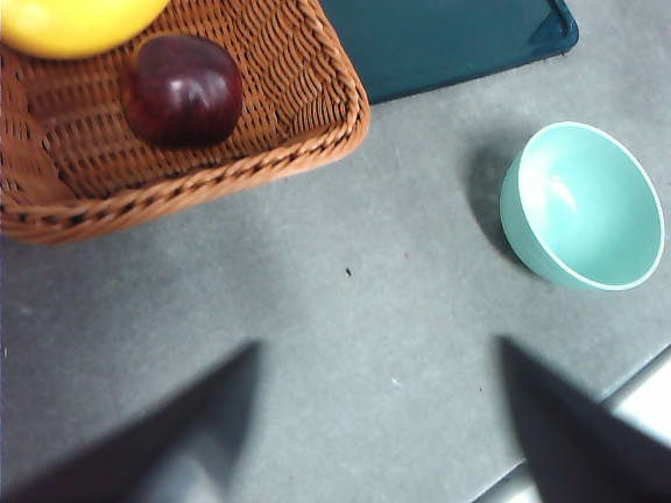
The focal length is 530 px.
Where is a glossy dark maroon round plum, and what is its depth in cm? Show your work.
Pixel: (182, 90)
Opposite edges: (182, 35), (182, 149)
Size in the image = 149 - 35 = 114 px
Actual size ≈ 5.9 cm
Distance from the camera = focal length × actual size / size in the image = 530 × 5.9 / 114 = 27.4 cm
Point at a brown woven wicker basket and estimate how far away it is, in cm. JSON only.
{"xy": [281, 161], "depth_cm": 27.1}
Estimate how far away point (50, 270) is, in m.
0.272
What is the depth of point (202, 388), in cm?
9.7
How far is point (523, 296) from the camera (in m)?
0.379
